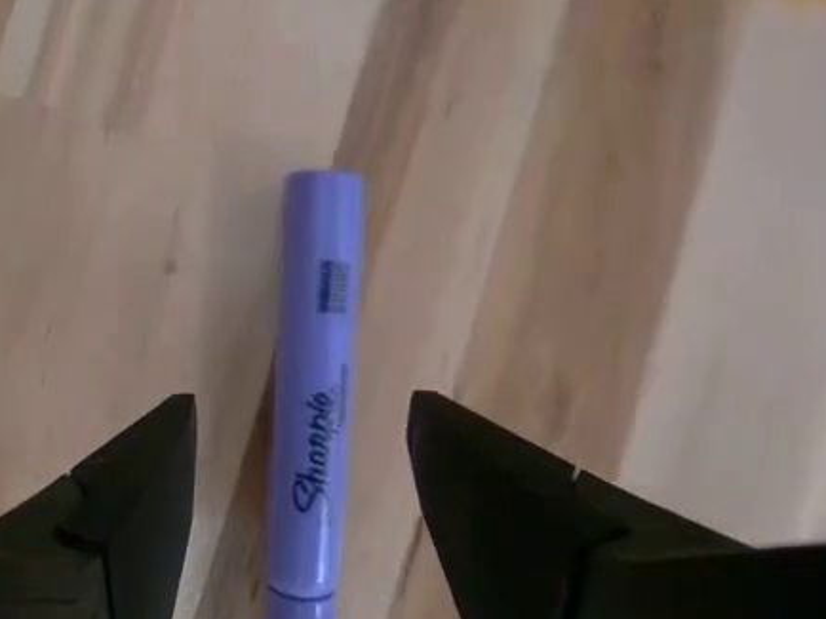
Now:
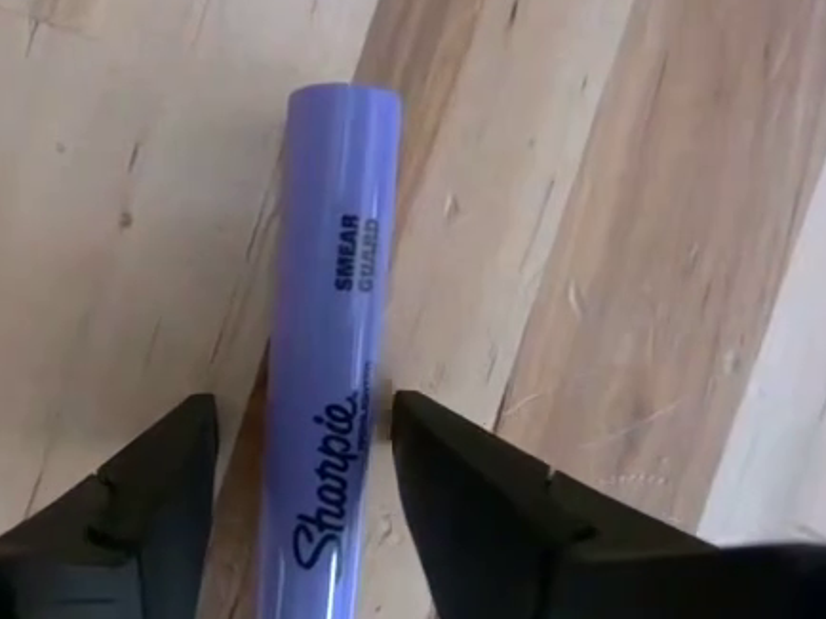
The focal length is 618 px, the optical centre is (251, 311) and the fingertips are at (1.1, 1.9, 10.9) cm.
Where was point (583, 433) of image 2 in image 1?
[521, 412]
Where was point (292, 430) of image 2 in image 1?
[289, 411]
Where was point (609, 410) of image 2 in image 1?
[541, 397]
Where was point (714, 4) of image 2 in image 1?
[600, 97]
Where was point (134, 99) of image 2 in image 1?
[175, 179]
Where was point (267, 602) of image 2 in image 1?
[275, 539]
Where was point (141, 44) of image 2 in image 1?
[180, 142]
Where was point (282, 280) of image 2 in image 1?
[282, 305]
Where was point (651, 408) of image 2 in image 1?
[573, 398]
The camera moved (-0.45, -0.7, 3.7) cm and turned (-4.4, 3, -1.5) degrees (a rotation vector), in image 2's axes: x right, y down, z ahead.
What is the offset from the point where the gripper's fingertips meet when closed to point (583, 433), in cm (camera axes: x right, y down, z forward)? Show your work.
Same point in image 1: (521, 412)
Lens distortion: small
Without the rotation = (521, 412) rotated by (4.4, -3, 1.5) degrees = (479, 369)
Disparity in x = 479 - 583 = -104 px
Pixels from centre = 479 - 251 = 228 px
Depth = (focal length · move right - pixels from centre · move ahead) / disparity = (618 · (-0.45) - 228 · 3.7) / (-104) = (-278.1 - 843.6) / (-104) = -1121.7 / (-104) = 10.8 cm
Right of the camera = (x - centre x) · depth / focal length = (583 - 251) · 10.8 / 618 = 5.8 cm
Down from the camera = (y - centre y) · depth / focal length = (433 - 311) · 10.8 / 618 = 2.1 cm
From the fingertips = (right, down, depth) - fingertips = (5.8, 2.1, 10.8) - (1.1, 1.9, 10.9) = (4.7, 0.2, -0.1) cm
Is that point where the fingertips would close? maybe
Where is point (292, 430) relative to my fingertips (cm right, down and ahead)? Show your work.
Same point in image 1: (289, 411)
Lens distortion: small
Without the rotation = (289, 411) rotated by (4.4, -3, 1.5) degrees = (254, 363)
Disparity in y = 363 - 430 = -67 px
Pixels from centre = 363 - 311 = 52 px
Depth = (focal length · move down - pixels from centre · move ahead) / disparity = (618 · (-0.7) - 52 · 3.7) / (-67) = (-432.6 - 192.4) / (-67) = -625 / (-67) = 9.3 cm
Right of the camera = (x - centre x) · depth / focal length = (292 - 251) · 9.3 / 618 = 0.6 cm
Down from the camera = (y - centre y) · depth / focal length = (430 - 311) · 9.3 / 618 = 1.8 cm
From the fingertips = (right, down, depth) - fingertips = (0.6, 1.8, 9.3) - (1.1, 1.9, 10.9) = (-0.5, -0.1, -1.6) cm
Is that point where the fingertips would close? yes
